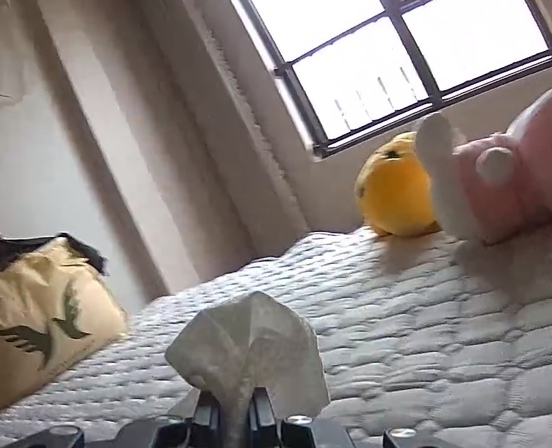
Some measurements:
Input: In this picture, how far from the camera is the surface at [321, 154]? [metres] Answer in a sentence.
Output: I'd say 2.50m.
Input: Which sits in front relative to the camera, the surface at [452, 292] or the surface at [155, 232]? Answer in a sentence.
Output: It looks like the surface at [452, 292] is nearer.
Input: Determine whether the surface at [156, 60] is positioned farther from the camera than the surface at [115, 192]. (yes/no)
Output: Yes.
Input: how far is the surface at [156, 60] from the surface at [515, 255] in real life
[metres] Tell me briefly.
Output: Around 2.42m.
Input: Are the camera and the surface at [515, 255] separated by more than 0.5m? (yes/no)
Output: Yes.
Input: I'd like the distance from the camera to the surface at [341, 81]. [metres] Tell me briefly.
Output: 2.37m from the camera.
